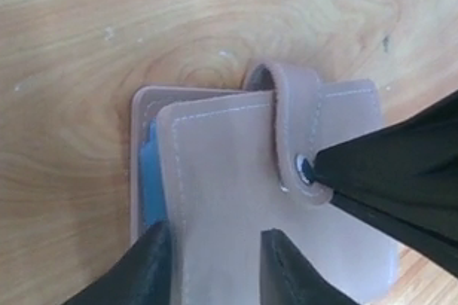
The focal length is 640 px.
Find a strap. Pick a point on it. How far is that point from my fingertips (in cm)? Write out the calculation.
Where the fingertips would meet: at (217, 240), depth ~ 14.9 cm
Strap: at (295, 82), depth ~ 18.4 cm
Forward = object depth - fingertip depth = 18.4 - 14.9 = 3.5 cm
Right of the fingertips ~ 2.2 cm
Down from the fingertips ~ -4.1 cm
Total distance = sqrt(forward**2 + right**2 + down**2) = sqrt(3.5**2 + 2.2**2 + (-4.1)**2) = 5.8 cm
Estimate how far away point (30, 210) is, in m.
0.146
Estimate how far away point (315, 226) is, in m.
0.193
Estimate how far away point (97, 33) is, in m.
0.157
